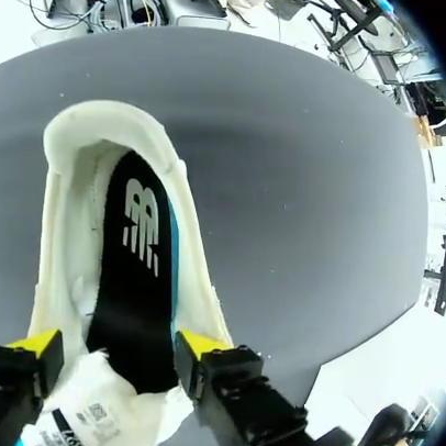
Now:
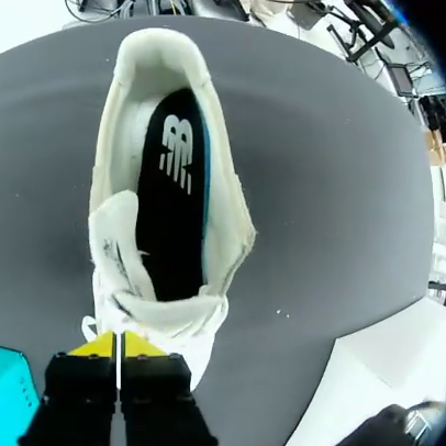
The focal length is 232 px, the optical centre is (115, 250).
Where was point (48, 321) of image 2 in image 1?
hidden
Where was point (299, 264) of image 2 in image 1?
[282, 309]
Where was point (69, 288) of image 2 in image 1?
hidden
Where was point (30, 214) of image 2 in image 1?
[0, 277]
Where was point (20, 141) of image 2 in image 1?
out of view
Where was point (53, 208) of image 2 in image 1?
[21, 271]
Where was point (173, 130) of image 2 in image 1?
[136, 198]
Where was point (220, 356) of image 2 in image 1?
hidden
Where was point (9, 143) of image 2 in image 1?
out of view
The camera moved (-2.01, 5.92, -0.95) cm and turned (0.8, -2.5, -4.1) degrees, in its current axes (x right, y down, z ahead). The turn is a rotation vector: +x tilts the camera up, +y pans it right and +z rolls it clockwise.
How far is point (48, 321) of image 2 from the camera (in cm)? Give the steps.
Match in image 1: hidden, so can't triangulate
Estimated depth ≈ 24.0 cm
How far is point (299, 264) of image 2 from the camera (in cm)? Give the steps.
Match in image 1: (282, 309)
Lens distortion: too large to triangulate
Estimated depth ≈ 18.3 cm
